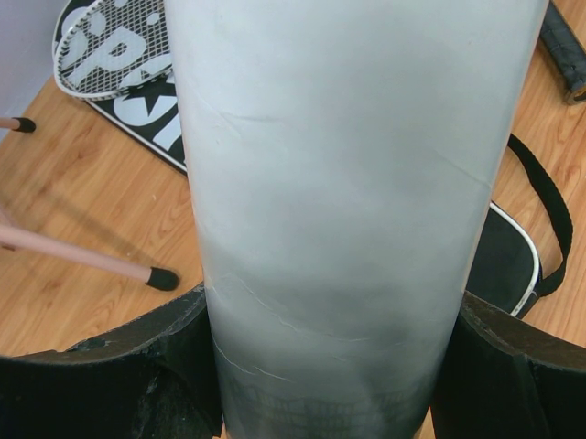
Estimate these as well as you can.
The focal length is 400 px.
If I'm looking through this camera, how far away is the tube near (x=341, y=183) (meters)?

0.061 m

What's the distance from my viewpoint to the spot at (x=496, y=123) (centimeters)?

6.2 cm

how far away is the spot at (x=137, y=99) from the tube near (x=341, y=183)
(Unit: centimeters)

47.5 cm

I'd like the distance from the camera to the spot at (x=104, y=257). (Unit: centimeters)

34.9 cm

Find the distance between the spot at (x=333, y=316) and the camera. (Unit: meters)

0.073 m

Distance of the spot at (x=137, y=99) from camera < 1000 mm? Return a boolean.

True

